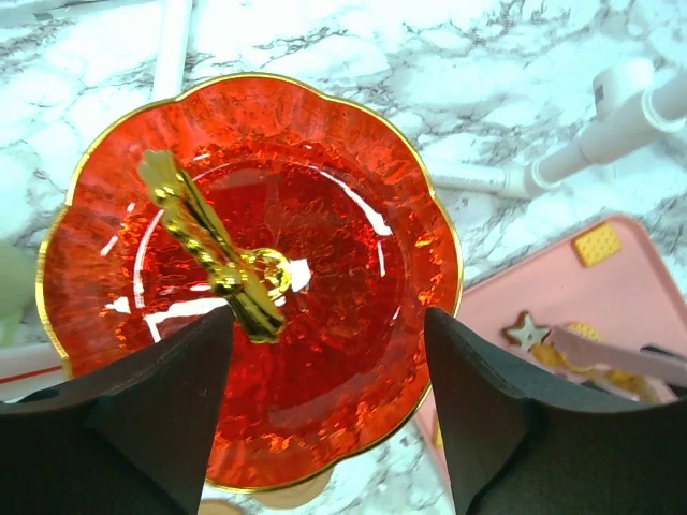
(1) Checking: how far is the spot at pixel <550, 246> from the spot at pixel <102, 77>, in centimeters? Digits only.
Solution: 48.2
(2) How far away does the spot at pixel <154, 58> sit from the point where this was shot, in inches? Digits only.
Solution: 16.6
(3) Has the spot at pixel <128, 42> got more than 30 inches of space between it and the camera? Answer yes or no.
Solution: no
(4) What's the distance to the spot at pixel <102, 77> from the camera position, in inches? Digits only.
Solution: 16.3
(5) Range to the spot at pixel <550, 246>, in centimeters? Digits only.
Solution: 43.0
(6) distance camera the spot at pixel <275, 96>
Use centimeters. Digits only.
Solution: 17.4
